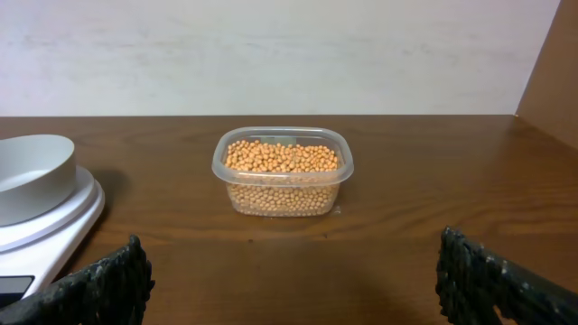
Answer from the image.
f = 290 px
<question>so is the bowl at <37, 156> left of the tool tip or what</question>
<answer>yes</answer>
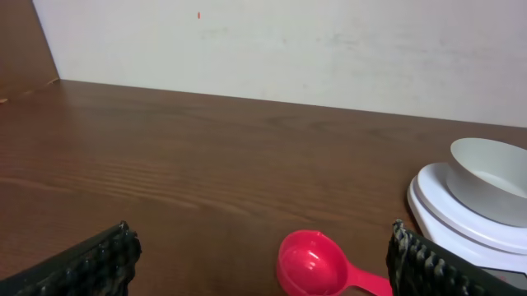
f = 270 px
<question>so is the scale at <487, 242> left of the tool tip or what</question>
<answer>no</answer>
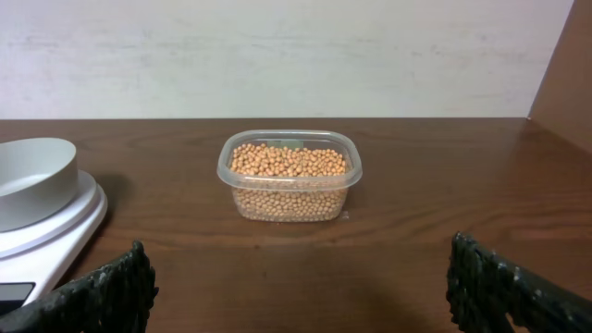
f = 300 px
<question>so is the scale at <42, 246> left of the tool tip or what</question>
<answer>yes</answer>
